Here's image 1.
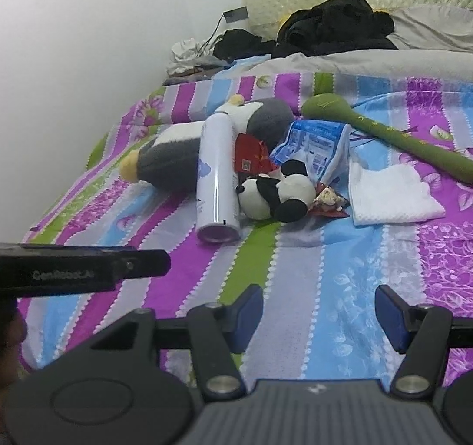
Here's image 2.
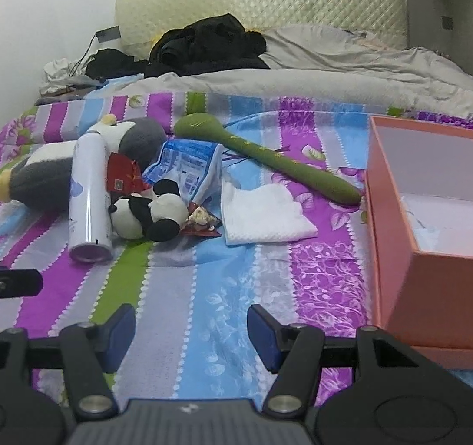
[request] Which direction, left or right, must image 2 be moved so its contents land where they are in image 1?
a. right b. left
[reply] a
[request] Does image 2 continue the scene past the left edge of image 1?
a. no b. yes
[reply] a
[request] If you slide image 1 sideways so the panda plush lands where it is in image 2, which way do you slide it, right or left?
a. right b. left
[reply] b
